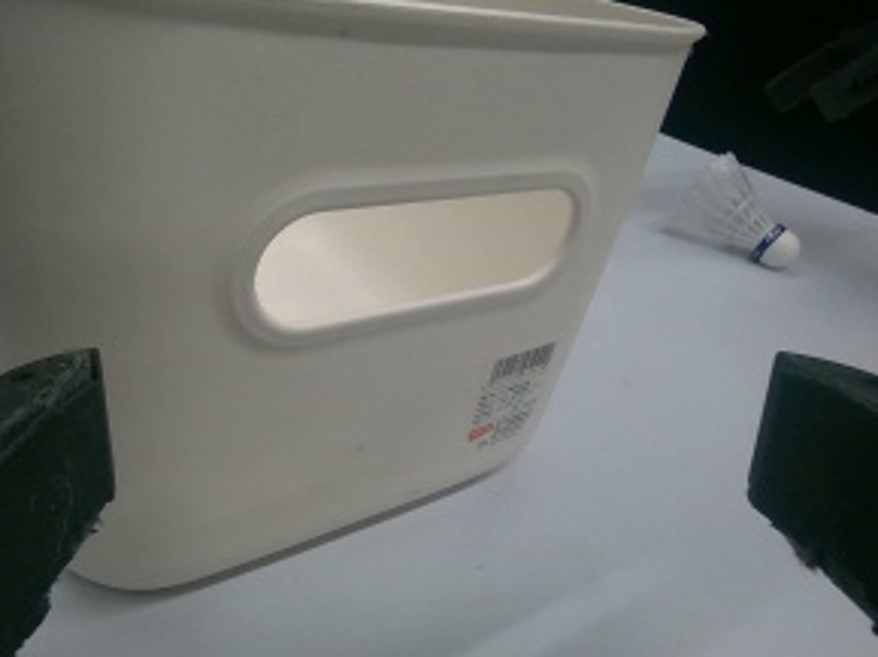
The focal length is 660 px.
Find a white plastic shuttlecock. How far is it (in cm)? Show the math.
Pixel: (722, 216)
Opposite edges: (697, 185), (781, 269)
Apparent span = sqrt((781 - 697)^2 + (269 - 185)^2) = 119 px
True span: about 7.9 cm
Depth = focal length * true span / apparent span = 660 * 7.9 / 119 = 43.8 cm
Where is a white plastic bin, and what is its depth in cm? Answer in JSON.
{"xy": [298, 161], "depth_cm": 12.8}
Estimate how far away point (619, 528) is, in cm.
22.7
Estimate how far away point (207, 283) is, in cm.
13.3
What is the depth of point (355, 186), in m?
0.14
